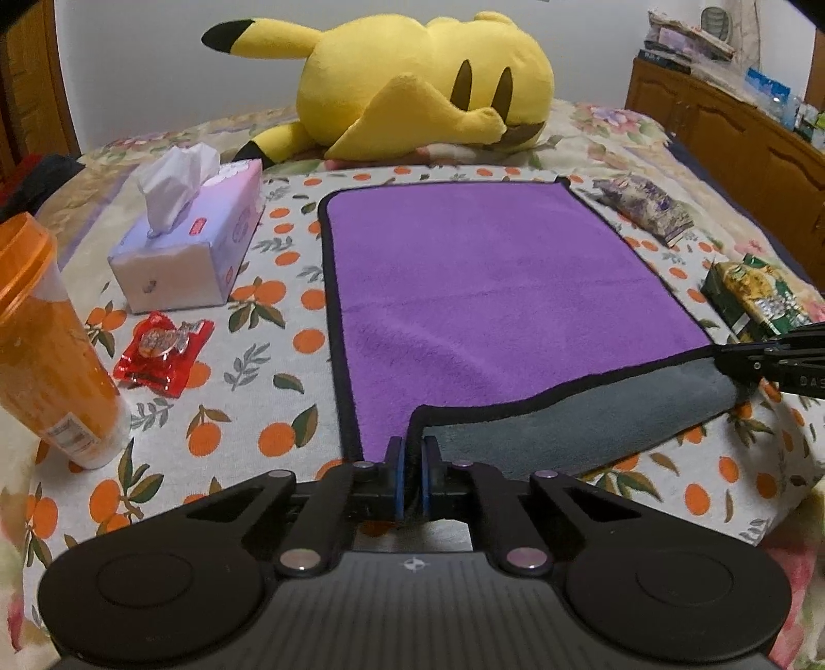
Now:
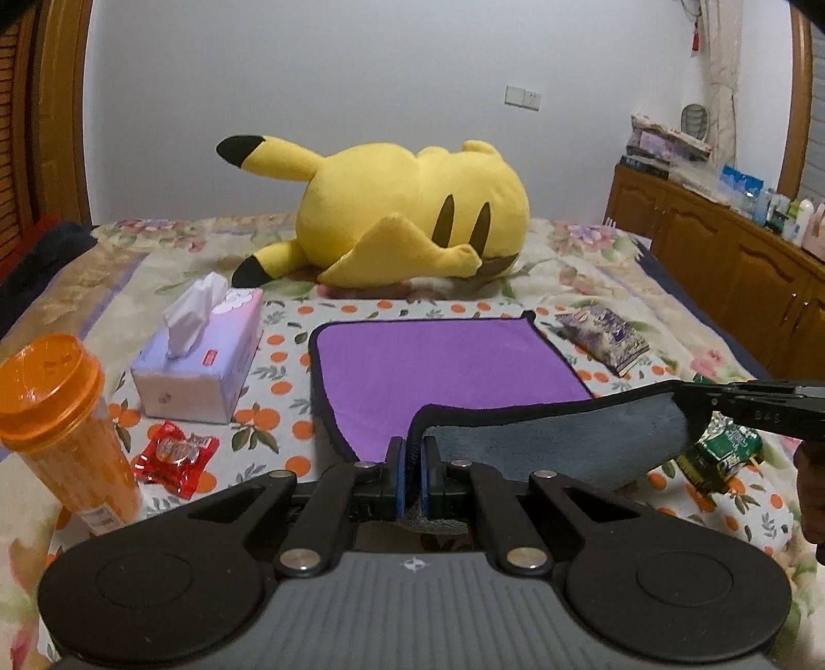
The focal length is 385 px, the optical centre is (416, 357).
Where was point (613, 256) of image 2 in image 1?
[640, 140]
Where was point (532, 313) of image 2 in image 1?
[567, 179]
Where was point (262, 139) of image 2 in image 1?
[251, 22]
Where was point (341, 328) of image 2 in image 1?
[354, 194]
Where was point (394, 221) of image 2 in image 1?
[407, 80]
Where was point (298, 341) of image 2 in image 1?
[305, 211]
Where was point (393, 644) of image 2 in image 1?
on the gripper
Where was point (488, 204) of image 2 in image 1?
[508, 68]
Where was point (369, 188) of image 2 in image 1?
[375, 55]
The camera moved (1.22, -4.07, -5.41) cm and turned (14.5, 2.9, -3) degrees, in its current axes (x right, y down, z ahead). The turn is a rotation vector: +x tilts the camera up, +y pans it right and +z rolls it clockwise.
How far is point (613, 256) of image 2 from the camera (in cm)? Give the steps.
Match in image 1: (640, 140)
Lens distortion: too large to triangulate
Estimated depth: about 89.5 cm
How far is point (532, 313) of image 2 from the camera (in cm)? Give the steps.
Match in image 1: (567, 179)
Lens distortion: too large to triangulate
Estimated depth: about 54.3 cm
